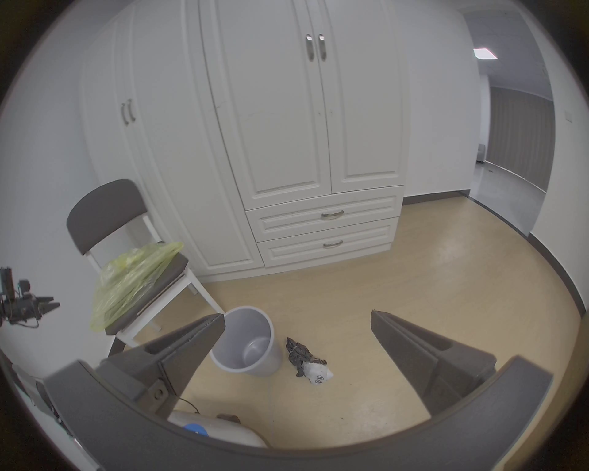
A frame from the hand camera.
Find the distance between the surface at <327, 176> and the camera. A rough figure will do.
644 millimeters.

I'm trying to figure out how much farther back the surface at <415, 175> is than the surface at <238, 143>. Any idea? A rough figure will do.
689 millimeters.

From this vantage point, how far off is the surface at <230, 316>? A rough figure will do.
516 millimeters.

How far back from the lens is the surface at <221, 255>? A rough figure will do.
833 millimeters.

